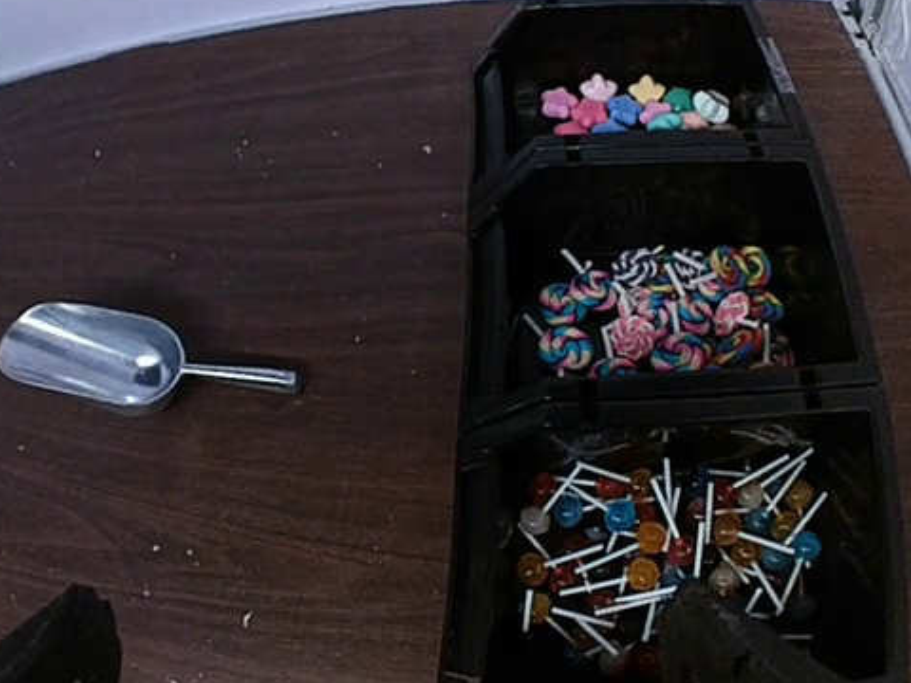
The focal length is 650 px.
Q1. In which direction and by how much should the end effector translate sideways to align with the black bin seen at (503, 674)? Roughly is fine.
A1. To be in line with the black bin seen at (503, 674), the fingertips should slide 5 centimeters to the right.

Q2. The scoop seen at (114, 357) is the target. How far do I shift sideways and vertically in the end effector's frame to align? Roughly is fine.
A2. The sideways and vertical offset from the gripper's axis to the scoop seen at (114, 357) is 15 centimeters to the left and 8 centimeters down.

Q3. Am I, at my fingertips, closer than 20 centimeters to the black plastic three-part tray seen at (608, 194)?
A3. No

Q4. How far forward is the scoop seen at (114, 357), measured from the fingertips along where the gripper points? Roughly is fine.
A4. The forward distance from the fingertips along the tool axis to the scoop seen at (114, 357) is 23 centimeters.

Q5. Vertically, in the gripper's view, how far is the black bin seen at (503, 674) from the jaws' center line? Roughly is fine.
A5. On the wrist cam picture, the black bin seen at (503, 674) is away from where the fingers aim, vertically, by 15 centimeters down.

